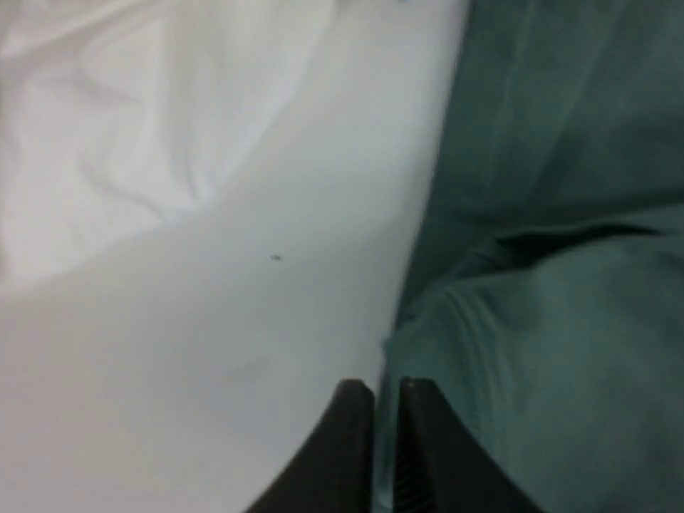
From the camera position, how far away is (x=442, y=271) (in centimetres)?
23.7

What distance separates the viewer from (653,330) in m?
0.22

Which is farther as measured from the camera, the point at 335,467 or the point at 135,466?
the point at 135,466

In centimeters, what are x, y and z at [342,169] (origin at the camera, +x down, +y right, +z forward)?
(-3.3, 0.0, 24.5)

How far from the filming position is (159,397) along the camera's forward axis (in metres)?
0.28

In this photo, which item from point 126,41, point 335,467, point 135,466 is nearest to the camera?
point 335,467

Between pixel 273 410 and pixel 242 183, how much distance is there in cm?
9.3

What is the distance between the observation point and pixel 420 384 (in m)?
0.11

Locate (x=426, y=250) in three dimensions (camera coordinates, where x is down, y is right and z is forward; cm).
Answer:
(-0.2, 3.1, 23.8)

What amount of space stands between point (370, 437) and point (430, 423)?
12 millimetres

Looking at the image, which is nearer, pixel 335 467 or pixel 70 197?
pixel 335 467

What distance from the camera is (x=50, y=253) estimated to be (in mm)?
253

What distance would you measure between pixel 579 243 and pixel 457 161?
5.2 centimetres

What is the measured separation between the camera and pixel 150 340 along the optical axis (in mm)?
280

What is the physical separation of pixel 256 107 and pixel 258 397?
117mm

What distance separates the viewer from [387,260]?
24.3 cm

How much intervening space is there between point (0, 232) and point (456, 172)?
0.579ft

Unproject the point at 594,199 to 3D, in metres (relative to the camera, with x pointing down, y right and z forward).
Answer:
(-0.020, 0.088, 0.220)

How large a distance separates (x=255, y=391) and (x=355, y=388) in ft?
0.55

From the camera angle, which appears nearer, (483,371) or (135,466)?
(483,371)

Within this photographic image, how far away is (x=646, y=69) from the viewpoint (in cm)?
20.9

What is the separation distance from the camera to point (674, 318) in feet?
0.71

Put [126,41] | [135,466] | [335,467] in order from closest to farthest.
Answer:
[335,467]
[126,41]
[135,466]
